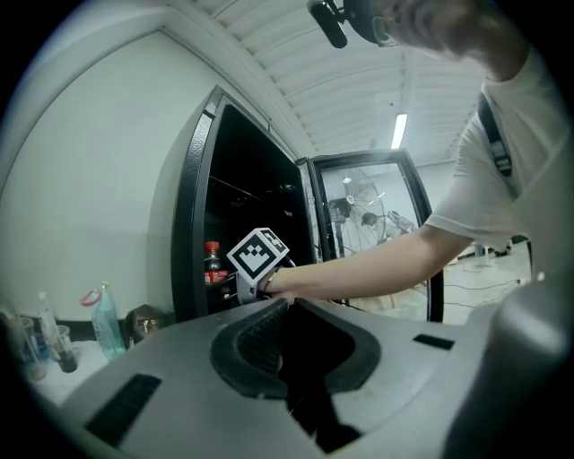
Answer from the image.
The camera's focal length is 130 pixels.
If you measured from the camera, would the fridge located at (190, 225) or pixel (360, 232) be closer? fridge located at (190, 225)
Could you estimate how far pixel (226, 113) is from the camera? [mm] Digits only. 223
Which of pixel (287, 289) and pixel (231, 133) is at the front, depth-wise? pixel (287, 289)
